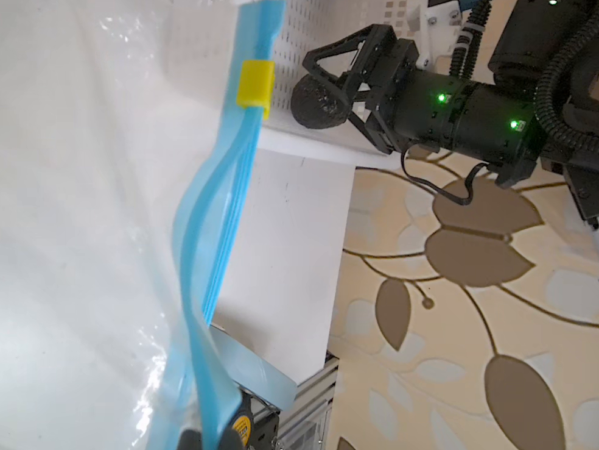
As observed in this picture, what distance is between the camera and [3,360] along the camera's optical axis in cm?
23.3

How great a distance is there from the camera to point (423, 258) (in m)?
0.709

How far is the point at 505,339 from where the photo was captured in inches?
26.11

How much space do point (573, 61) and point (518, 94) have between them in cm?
3.4

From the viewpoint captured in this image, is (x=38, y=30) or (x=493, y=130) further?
(x=493, y=130)

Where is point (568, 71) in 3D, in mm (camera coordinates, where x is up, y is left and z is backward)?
(102, -183, -334)

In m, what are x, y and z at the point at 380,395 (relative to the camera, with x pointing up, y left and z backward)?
(-0.273, -0.129, -0.748)

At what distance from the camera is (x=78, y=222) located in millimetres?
264

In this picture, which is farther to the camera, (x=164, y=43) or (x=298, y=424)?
(x=298, y=424)

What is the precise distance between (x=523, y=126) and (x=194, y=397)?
330mm

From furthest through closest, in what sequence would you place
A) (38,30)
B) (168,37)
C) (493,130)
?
1. (493,130)
2. (168,37)
3. (38,30)

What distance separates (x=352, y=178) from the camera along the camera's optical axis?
0.679 metres

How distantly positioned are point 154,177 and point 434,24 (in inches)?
11.49

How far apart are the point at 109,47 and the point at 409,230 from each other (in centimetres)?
56.0

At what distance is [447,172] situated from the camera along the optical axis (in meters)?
0.688

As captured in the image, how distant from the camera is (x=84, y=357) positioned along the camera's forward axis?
289 millimetres

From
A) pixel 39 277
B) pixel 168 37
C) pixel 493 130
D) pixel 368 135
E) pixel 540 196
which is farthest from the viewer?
pixel 540 196

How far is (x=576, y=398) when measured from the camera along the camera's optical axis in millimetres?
630

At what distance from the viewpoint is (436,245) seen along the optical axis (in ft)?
2.293

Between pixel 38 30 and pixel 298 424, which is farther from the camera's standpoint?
pixel 298 424

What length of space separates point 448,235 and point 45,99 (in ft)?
1.985

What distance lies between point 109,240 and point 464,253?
55.0 cm

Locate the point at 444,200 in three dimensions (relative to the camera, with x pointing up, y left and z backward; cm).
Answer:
(3.6, -21.3, -69.3)
